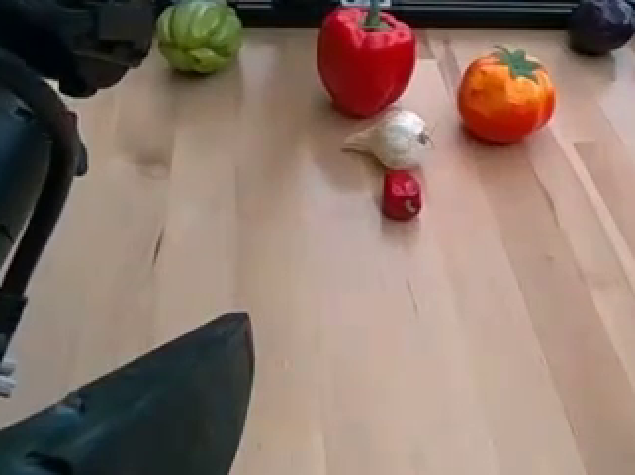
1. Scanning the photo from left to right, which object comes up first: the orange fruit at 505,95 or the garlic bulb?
the garlic bulb
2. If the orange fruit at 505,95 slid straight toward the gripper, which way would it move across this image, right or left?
left
